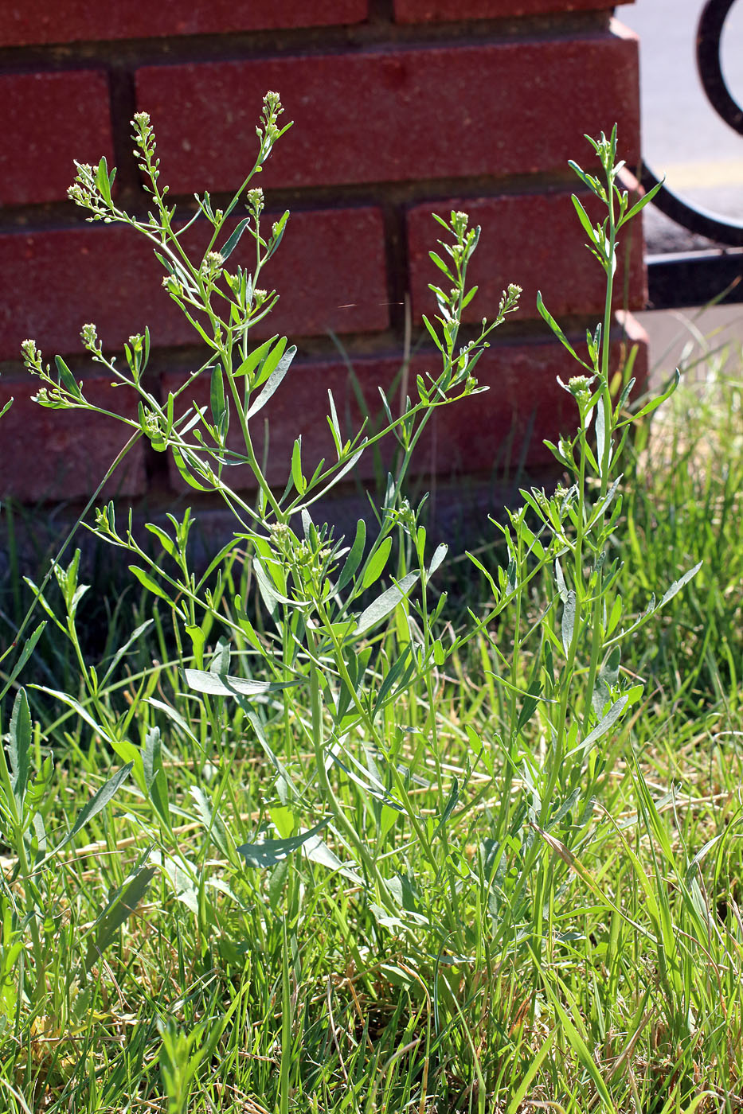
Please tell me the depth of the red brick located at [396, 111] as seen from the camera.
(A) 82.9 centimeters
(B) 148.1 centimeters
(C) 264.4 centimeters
A

